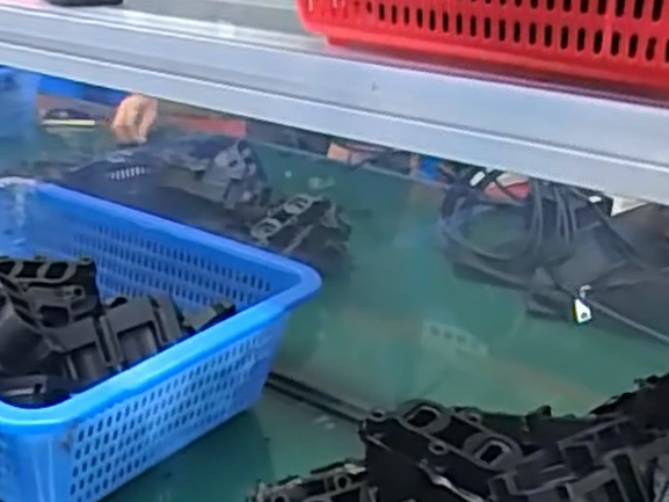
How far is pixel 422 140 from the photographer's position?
0.473 m

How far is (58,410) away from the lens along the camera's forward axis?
477 mm

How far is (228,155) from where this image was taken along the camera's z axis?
121.8 centimetres

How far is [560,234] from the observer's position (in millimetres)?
1085

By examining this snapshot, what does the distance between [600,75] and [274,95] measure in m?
0.188

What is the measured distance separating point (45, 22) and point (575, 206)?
702 millimetres

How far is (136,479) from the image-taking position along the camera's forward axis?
612mm

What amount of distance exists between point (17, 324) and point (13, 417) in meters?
0.150

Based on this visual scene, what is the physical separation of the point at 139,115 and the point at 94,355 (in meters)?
0.944

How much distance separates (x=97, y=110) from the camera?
149.8 cm

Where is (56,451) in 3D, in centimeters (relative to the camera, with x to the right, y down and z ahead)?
(-16.2, 11.6, 48.8)

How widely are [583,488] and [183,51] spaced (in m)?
0.341

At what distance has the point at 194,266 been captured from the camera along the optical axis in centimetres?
76.6

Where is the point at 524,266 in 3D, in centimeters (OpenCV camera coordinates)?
(21.7, 2.1, 106.6)

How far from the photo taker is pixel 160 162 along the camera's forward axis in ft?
3.617

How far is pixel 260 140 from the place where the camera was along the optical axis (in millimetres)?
1484

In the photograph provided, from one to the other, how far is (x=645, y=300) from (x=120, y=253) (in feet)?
1.758

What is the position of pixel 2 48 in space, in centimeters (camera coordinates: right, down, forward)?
(-25.1, -15.2, 66.1)
